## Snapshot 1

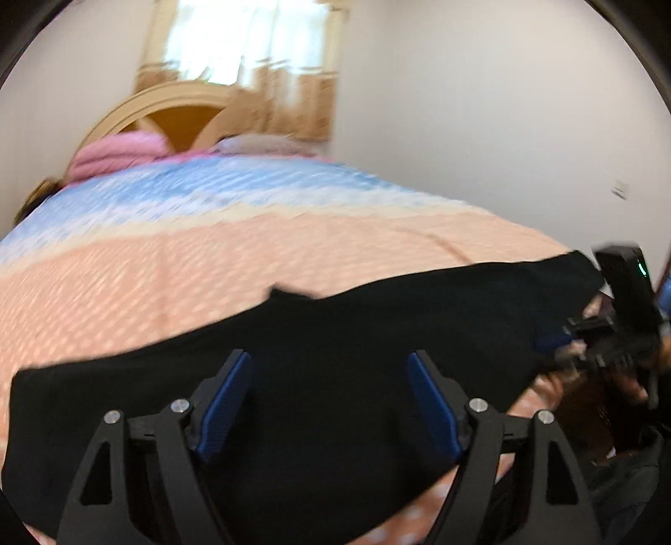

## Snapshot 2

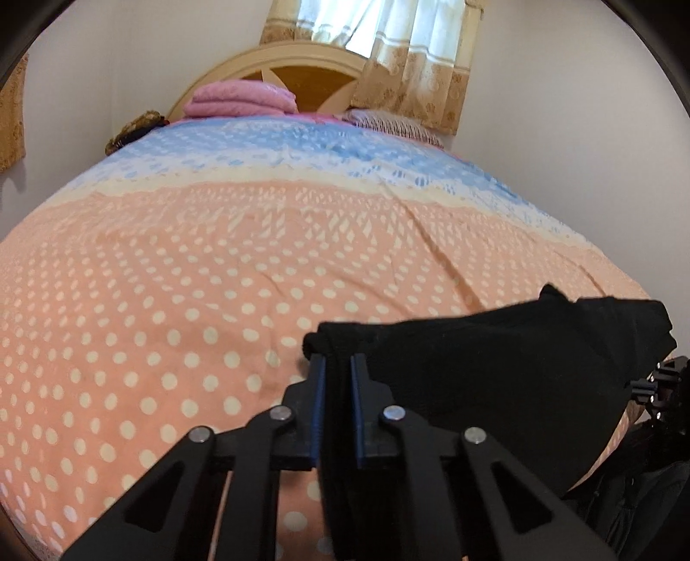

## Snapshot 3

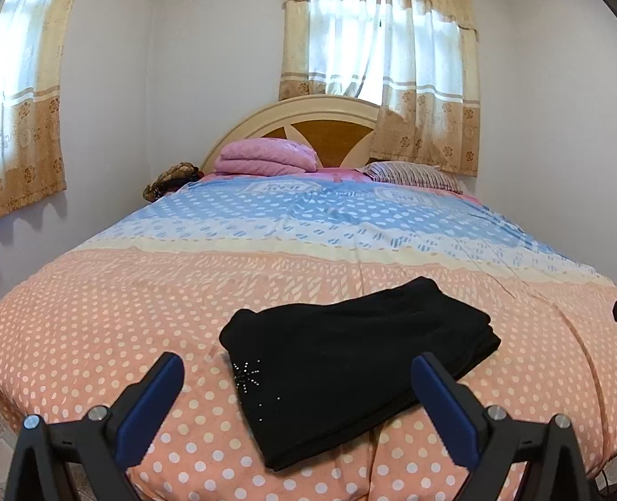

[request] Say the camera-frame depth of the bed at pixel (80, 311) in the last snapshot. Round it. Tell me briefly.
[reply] I'd estimate 12 inches.
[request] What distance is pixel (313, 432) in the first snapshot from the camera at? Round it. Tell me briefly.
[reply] About 5 inches.
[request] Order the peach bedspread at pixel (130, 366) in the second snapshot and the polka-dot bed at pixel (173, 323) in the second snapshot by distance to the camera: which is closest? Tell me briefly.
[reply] Looks like the peach bedspread.
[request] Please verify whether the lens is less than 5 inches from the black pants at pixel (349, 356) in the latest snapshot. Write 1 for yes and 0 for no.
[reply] 0
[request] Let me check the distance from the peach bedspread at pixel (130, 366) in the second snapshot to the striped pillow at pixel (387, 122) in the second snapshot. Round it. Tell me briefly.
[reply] roughly 64 inches
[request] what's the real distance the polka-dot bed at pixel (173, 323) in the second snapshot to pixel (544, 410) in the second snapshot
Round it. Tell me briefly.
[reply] Straight line: 9 inches.
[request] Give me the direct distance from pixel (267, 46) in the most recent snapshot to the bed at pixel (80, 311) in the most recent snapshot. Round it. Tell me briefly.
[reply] It comes to 81 inches.
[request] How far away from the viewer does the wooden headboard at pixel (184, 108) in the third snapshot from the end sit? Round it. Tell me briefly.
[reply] Around 47 inches.
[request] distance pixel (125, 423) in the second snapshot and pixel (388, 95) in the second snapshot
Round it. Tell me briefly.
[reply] Somewhere around 77 inches.
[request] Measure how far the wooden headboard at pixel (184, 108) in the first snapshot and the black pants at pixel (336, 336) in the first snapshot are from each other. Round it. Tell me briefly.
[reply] My estimate is 72 inches.
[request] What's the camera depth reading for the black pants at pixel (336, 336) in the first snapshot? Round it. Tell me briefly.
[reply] 7 inches from the camera.
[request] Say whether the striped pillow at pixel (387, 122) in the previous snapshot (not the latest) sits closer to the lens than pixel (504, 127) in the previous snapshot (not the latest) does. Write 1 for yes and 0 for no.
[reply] 1
